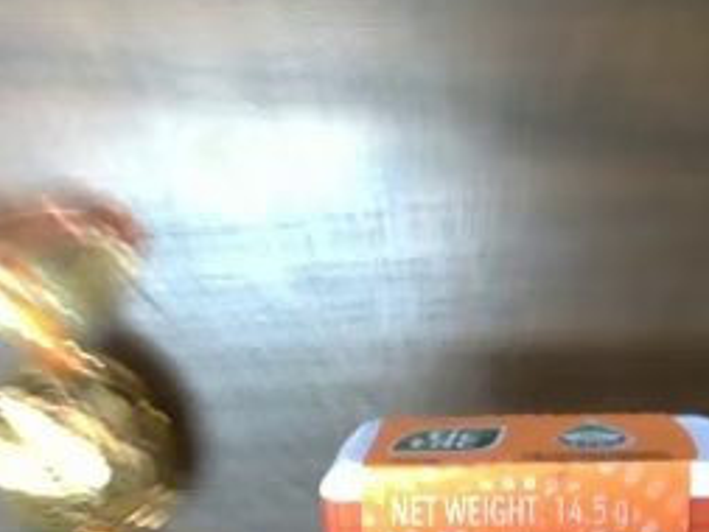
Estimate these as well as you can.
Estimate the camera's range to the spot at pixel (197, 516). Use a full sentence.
The range from the camera to the spot at pixel (197, 516) is 131 mm.
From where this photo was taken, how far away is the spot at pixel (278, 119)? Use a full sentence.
In camera coordinates, the spot at pixel (278, 119) has a depth of 122 mm.
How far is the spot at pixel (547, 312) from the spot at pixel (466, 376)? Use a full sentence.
In the real scene, the spot at pixel (547, 312) and the spot at pixel (466, 376) are separated by 14 mm, point to point.
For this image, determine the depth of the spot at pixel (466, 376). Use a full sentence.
Looking through the camera, the spot at pixel (466, 376) is about 121 mm away.
